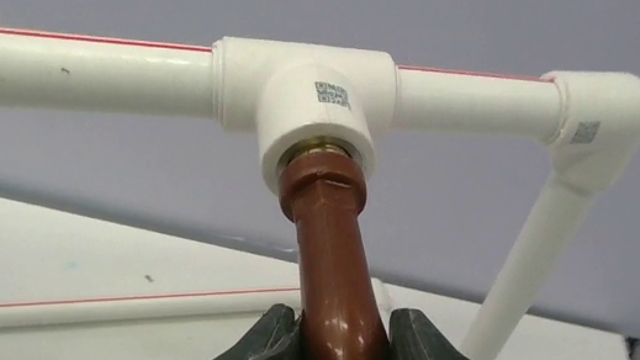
Operator: Suppose an object were set at the exact midpoint of the brown faucet at (337, 295) and the rail at (72, 67). Would it show up left of the brown faucet at (337, 295) in the image?
Robot: yes
Operator: Turn this photo 90° to the right: does the brown faucet at (337, 295) end up above or below the rail at (72, 67)?
Robot: below
